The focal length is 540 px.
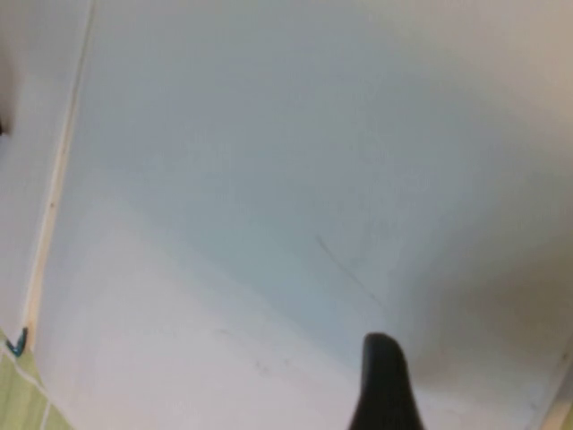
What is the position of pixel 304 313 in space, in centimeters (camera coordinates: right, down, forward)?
(0.6, 2.5, 15.2)

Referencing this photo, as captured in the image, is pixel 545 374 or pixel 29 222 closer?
pixel 545 374

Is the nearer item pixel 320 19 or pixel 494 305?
pixel 494 305

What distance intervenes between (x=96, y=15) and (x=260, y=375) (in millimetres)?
146

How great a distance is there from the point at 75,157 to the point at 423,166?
5.70 inches

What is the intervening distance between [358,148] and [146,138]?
0.084 metres

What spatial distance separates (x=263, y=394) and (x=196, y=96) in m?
0.096

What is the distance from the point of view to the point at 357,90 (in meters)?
0.141

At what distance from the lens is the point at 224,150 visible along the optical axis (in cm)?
16.9

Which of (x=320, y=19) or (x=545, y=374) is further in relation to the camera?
(x=320, y=19)

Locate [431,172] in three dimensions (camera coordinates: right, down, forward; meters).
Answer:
(0.035, -0.013, 0.129)

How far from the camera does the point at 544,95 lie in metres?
0.115

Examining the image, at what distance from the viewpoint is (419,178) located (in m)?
0.131

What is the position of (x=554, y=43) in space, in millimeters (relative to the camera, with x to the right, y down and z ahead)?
(56, -38, 113)

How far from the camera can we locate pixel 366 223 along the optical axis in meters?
0.140

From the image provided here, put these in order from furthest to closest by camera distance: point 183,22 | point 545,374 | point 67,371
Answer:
point 67,371
point 183,22
point 545,374

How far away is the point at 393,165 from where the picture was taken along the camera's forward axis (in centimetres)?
13.5

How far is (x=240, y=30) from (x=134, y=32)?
0.050 m

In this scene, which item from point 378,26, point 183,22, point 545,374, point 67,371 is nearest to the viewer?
point 545,374

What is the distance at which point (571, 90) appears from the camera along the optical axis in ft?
0.366

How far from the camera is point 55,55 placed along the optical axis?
0.734ft

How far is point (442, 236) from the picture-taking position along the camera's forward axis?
0.128 m

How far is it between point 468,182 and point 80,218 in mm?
153
